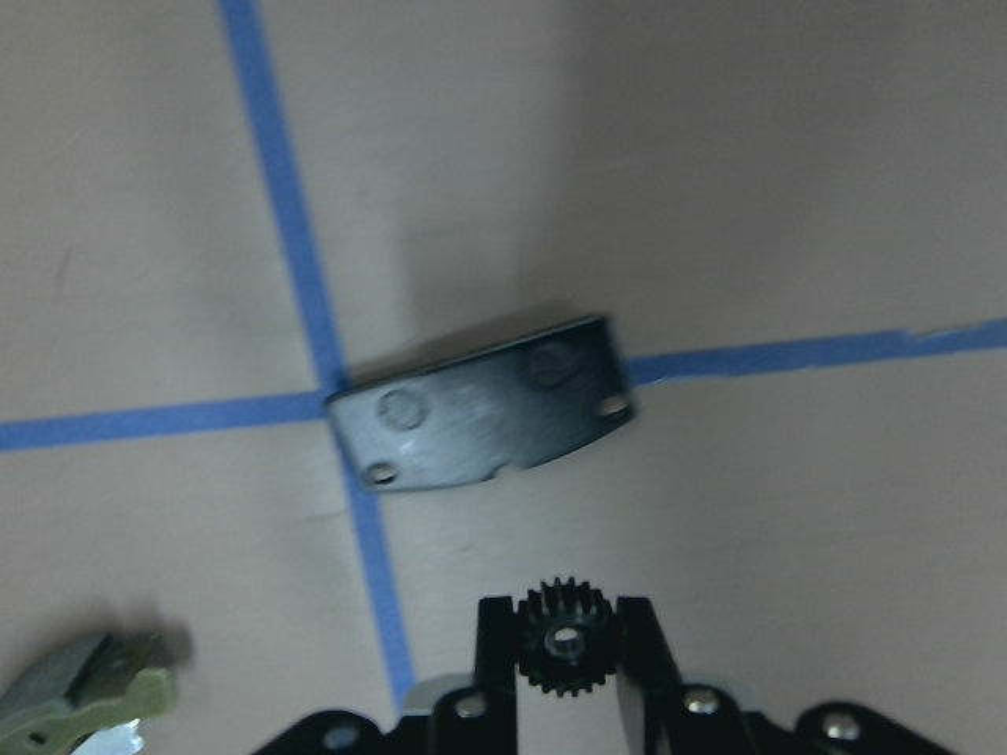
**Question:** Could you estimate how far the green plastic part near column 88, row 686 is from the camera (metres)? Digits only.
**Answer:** 0.232

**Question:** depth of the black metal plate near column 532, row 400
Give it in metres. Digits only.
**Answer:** 0.214

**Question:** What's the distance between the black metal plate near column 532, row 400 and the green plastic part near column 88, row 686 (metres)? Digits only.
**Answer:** 0.170

